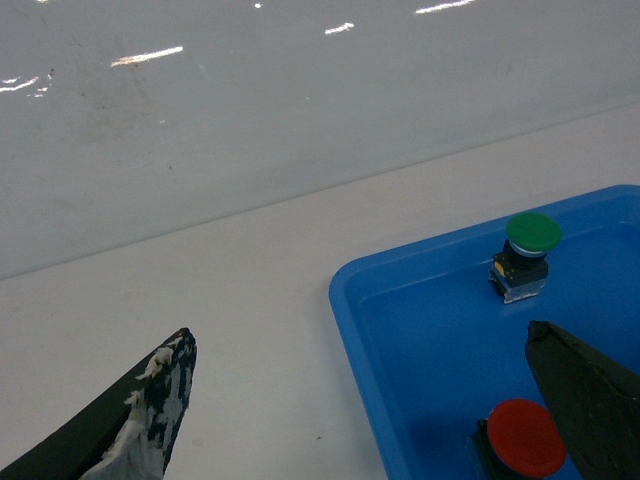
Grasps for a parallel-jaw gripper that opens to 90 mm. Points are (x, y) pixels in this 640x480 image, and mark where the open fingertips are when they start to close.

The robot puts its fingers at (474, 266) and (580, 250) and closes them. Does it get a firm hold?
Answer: Yes

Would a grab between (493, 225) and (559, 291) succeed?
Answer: Yes

